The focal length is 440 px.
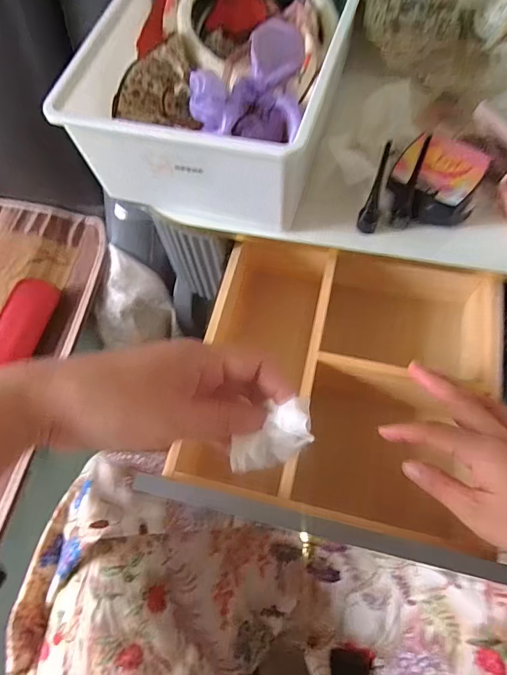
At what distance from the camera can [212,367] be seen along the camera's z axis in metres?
0.242

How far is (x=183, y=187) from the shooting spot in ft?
1.240

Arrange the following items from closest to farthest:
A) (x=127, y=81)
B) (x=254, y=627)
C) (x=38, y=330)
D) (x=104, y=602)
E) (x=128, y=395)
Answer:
1. (x=128, y=395)
2. (x=127, y=81)
3. (x=104, y=602)
4. (x=254, y=627)
5. (x=38, y=330)

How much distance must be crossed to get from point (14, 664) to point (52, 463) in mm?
203

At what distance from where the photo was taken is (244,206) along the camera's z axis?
0.379m

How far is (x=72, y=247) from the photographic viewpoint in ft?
2.038

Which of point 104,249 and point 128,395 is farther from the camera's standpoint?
point 104,249

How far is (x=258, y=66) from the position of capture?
0.341m

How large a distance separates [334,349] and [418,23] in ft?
1.081

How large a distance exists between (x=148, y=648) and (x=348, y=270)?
415 mm

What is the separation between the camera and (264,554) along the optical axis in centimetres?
53.7

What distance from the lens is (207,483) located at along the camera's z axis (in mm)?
362

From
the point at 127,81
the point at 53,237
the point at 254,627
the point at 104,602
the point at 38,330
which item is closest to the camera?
the point at 127,81

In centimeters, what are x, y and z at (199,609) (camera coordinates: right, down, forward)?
(-5.5, 27.6, 44.2)

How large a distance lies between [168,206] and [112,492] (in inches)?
11.97

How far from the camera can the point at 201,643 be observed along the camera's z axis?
1.378 feet

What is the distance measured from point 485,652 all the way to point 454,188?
41.0 centimetres

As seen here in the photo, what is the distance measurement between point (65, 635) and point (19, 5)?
0.591 meters

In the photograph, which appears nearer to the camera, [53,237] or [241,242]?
[241,242]

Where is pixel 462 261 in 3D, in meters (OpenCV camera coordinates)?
(0.189, -0.069, 0.395)

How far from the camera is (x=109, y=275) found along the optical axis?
0.589 metres

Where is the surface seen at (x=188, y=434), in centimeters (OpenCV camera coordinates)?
(-3.5, 5.2, 23.3)

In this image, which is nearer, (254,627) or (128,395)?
(128,395)
